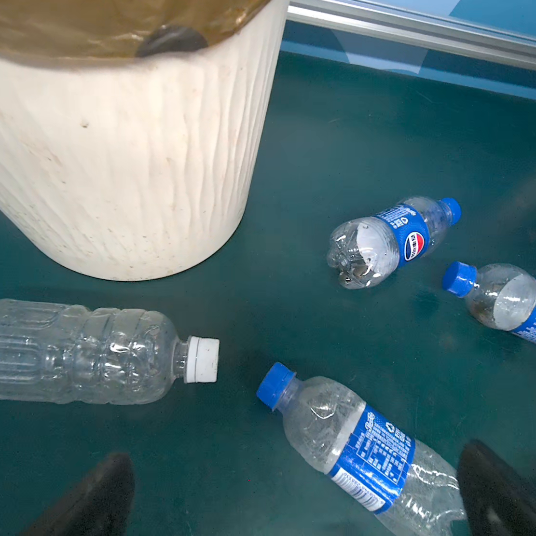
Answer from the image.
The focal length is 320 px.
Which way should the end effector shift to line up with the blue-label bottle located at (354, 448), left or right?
right
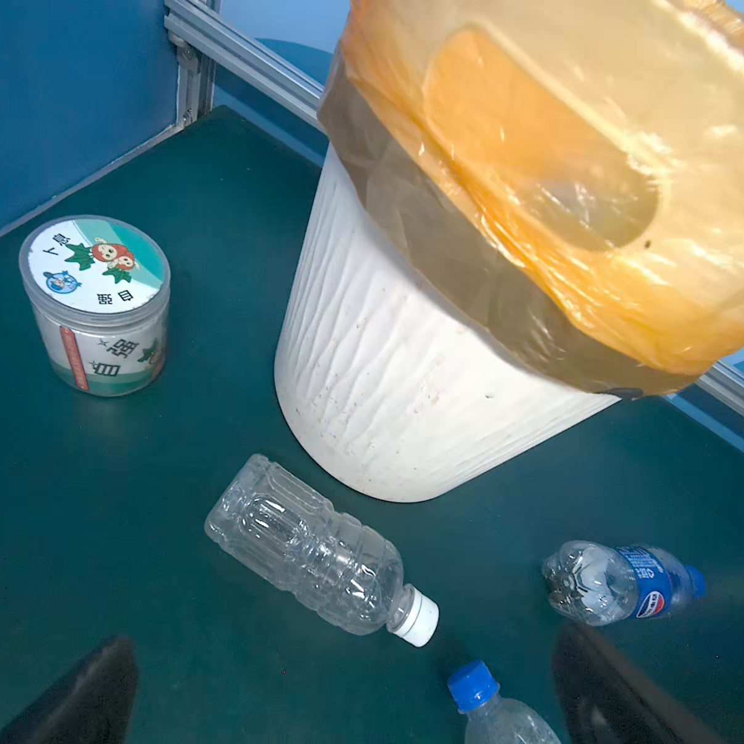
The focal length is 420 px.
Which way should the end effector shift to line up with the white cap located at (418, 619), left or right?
right
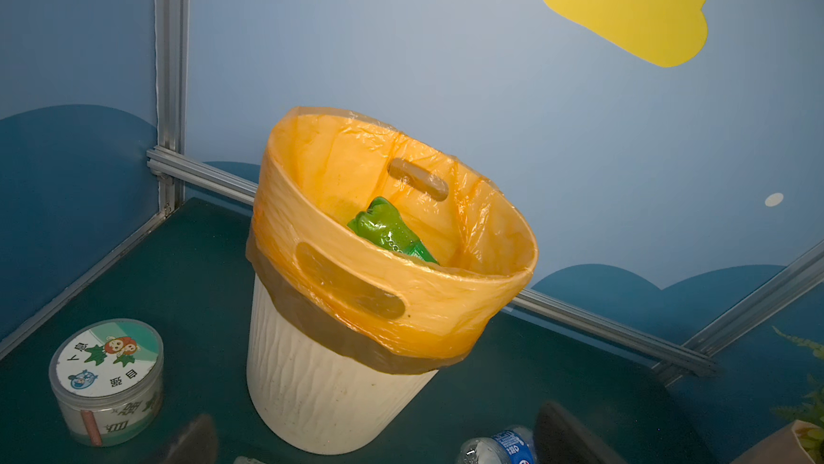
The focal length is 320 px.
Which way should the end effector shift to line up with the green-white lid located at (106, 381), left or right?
left
